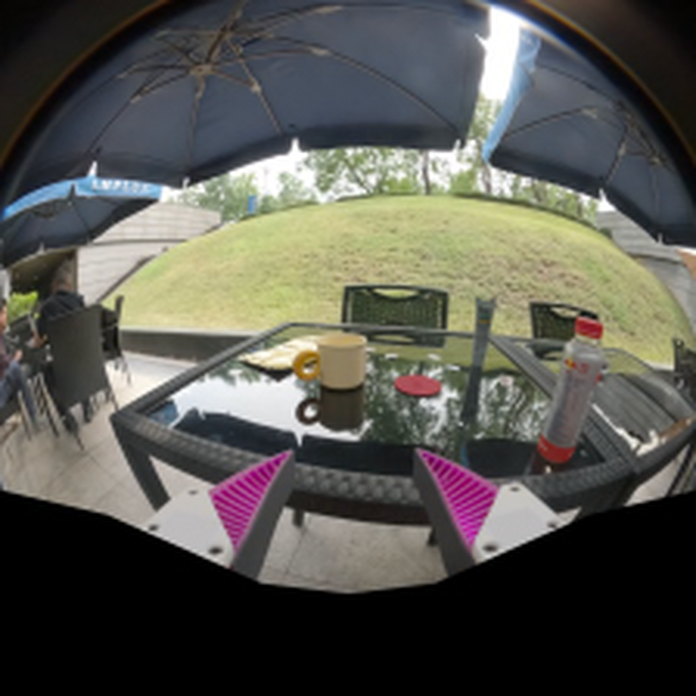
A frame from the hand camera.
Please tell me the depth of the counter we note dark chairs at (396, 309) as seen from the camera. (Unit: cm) Around 118.5 cm.
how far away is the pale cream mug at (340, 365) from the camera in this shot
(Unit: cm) It's about 46.1 cm away.
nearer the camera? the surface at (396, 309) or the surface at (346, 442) I'd say the surface at (346, 442).
